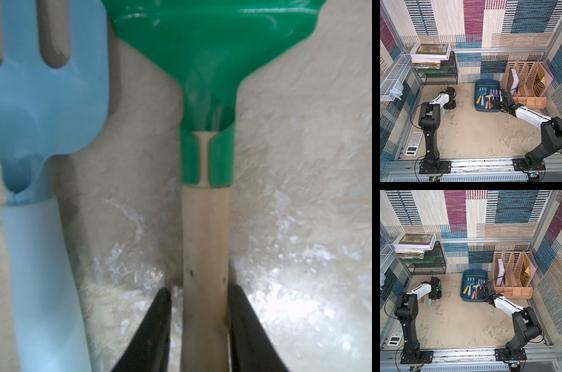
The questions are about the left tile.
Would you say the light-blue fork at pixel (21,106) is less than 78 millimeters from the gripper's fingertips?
no
